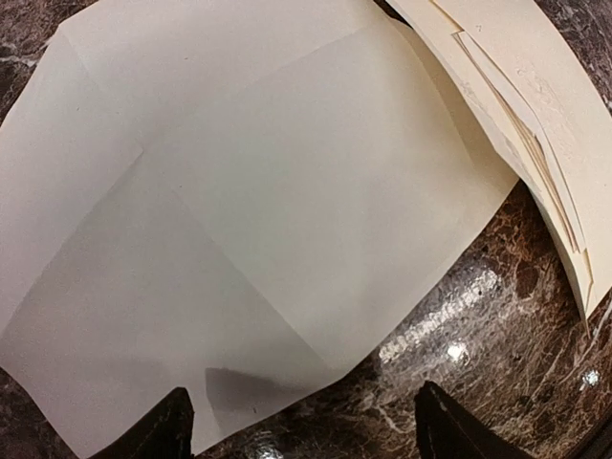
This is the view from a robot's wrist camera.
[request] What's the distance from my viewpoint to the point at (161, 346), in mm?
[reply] 114 mm
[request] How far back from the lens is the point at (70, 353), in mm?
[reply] 111 mm
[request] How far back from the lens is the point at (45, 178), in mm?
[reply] 116 mm
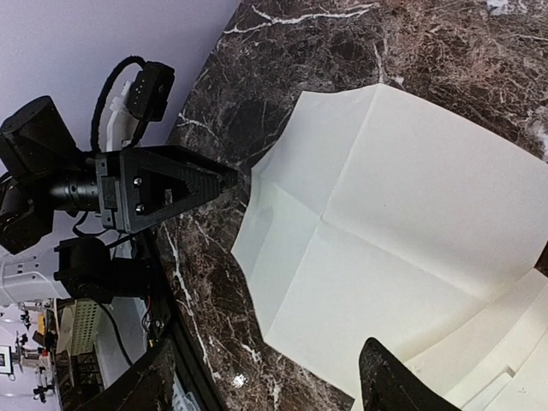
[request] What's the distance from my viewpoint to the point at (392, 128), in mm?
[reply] 198 mm
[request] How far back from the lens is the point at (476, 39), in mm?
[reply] 151 mm
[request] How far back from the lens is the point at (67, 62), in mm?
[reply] 359 mm
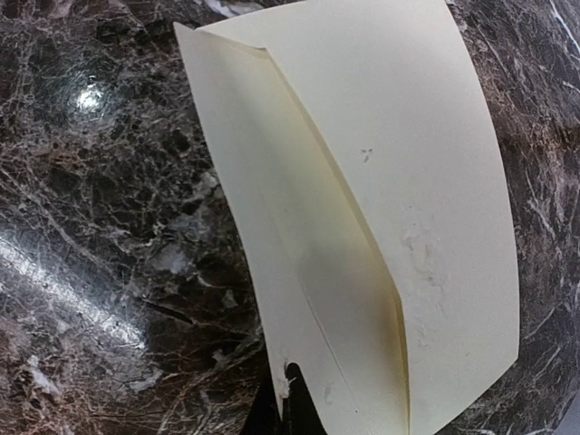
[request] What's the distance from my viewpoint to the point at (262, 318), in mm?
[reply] 107 mm
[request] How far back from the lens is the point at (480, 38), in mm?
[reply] 128 mm
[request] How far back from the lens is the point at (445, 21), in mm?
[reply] 122 mm
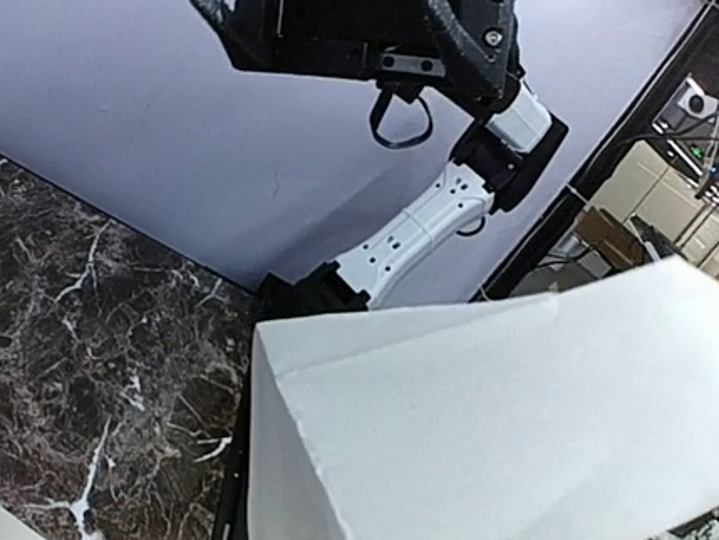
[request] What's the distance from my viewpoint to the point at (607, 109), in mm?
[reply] 731 mm
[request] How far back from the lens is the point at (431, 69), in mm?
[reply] 277 mm
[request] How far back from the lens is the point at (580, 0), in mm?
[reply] 663 mm
